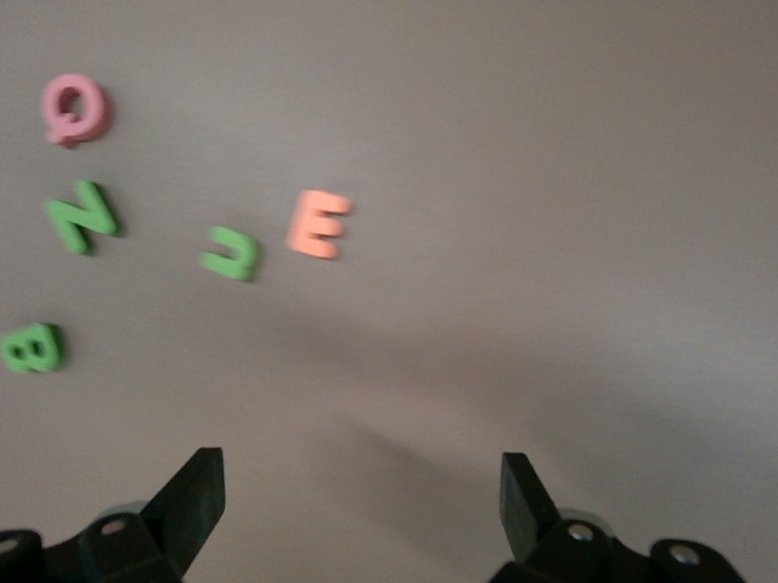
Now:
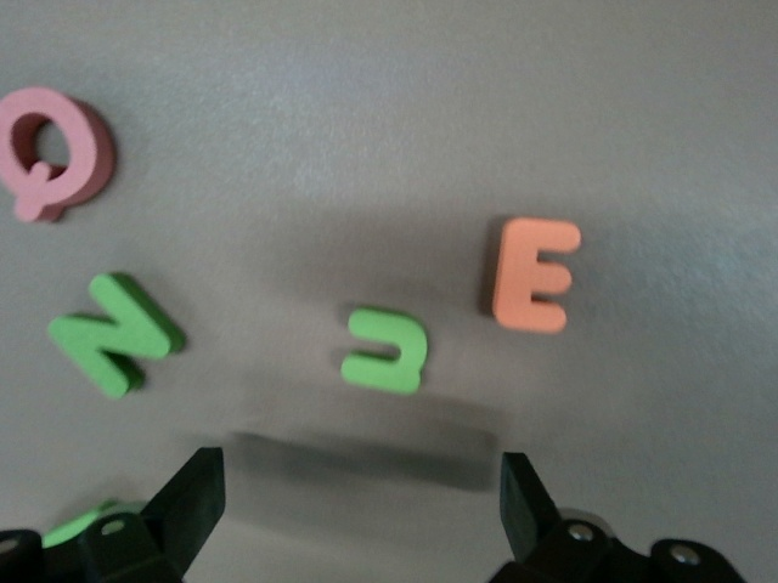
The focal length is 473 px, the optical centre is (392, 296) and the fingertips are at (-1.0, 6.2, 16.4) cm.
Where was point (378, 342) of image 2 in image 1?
[225, 247]
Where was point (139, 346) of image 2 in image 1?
[96, 225]
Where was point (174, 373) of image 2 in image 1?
[113, 247]
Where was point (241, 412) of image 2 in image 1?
[145, 275]
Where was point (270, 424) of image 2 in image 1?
[159, 285]
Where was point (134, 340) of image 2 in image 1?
[93, 221]
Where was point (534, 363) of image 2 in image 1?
[311, 273]
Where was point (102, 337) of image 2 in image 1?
[75, 215]
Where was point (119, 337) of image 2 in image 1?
[85, 217]
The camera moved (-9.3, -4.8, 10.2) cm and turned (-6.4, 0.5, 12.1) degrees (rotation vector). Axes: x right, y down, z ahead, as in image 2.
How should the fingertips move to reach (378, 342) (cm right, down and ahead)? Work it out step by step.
Same point in image 1: (225, 247)
Lens distortion: small
Without the rotation = (225, 247) rotated by (6.4, -0.5, -12.1) degrees = (206, 230)
Parallax in x = 206 − 378 = -172 px
Pixels from centre = 206 − 392 = -186 px
Depth = (focal length × move right − pixels from centre × move ahead) / parallax = (473 × (-9.3) − (-186) × 10.2) / (-172) = (-4398.9 − (-1897.2)) / (-172) = -2501.7 / (-172) = 14.5 cm
Right of the camera = (x − centre x) × depth / focal length = (378 − 392) × 14.5 / 473 = -0.4 cm
Down from the camera = (y − centre y) × depth / focal length = (342 − 296) × 14.5 / 473 = 1.4 cm
From the fingertips = (right, down, depth) − fingertips = (-0.4, 1.4, 14.5) − (-1.0, 6.2, 16.4) = (0.6, -4.8, -1.9) cm
Between the fingers? no
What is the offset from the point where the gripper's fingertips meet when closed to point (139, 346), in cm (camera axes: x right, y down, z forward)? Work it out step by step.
Same point in image 1: (96, 225)
Lens distortion: small
Without the rotation = (96, 225) rotated by (6.4, -0.5, -12.1) degrees = (71, 236)
Parallax in y = 236 − 346 = -110 px
Pixels from centre = 236 − 296 = -60 px
Depth = (focal length × move down − pixels from centre × move ahead) / parallax = (473 × (-4.8) − (-60) × 10.2) / (-110) = (-2270.4 − (-612)) / (-110) = -1658.4 / (-110) = 15.1 cm
Right of the camera = (x − centre x) × depth / focal length = (139 − 392) × 15.1 / 473 = -8.1 cm
Down from the camera = (y − centre y) × depth / focal length = (346 − 296) × 15.1 / 473 = 1.6 cm
From the fingertips = (right, down, depth) − fingertips = (-8.1, 1.6, 15.1) − (-1.0, 6.2, 16.4) = (-7.1, -4.6, -1.3) cm
Between the fingers? no
